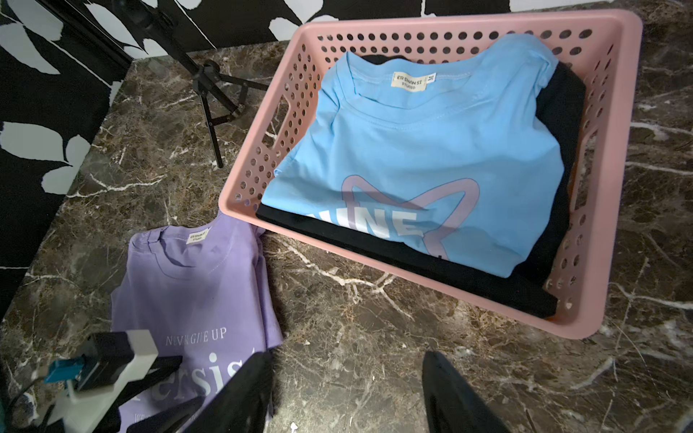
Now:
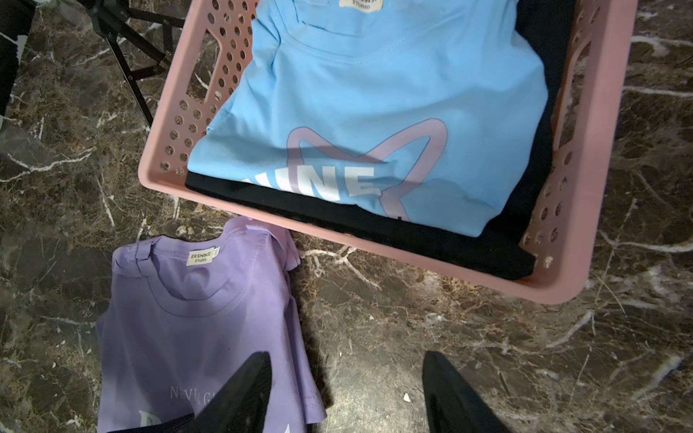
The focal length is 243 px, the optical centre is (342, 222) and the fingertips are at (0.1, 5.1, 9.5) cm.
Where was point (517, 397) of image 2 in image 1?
out of view
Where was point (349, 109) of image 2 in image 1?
[395, 164]
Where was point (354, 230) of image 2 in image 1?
[400, 264]
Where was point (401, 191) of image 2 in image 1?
[440, 234]
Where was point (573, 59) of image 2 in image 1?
[584, 141]
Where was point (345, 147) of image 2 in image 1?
[391, 194]
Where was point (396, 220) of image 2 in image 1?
[436, 258]
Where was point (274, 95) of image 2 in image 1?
[332, 148]
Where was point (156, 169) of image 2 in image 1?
[232, 200]
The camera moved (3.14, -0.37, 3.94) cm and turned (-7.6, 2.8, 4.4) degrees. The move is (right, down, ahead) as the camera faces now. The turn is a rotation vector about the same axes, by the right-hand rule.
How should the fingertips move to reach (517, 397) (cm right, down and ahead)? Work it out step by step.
Match in image 1: out of view, so can't triangulate
Estimated depth ≈ 19.1 cm
Right of the camera ≈ 13.8 cm
Down from the camera ≈ 12.9 cm
From the fingertips = (right, down, depth) − fingertips = (13.8, 12.9, 19.1) − (0.1, 5.1, 9.5) = (13.7, 7.8, 9.6) cm
If I closed now, would that point be between the fingertips? no
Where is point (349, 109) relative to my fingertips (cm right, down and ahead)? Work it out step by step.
Match in image 1: (395, 164)
Lens distortion: small
With the camera's turn undone = (395, 164) rotated by (7.6, -2.8, -4.4) degrees = (379, 126)
Disparity in x = 379 − 349 = 30 px
Pixels from centre = 379 − 342 = 37 px
Depth = (focal length × move right − pixels from centre × move ahead) / disparity = (243 × 3.14 − 37 × 3.94) / 30 = (763.02 − 145.78) / 30 = 617.24 / 30 = 20.6 cm
Right of the camera ≈ 0.6 cm
Down from the camera ≈ -8.9 cm
From the fingertips = (right, down, depth) − fingertips = (0.6, -8.9, 20.6) − (0.1, 5.1, 9.5) = (0.5, -14.0, 11.1) cm
If I closed now, would that point be between the fingertips? no
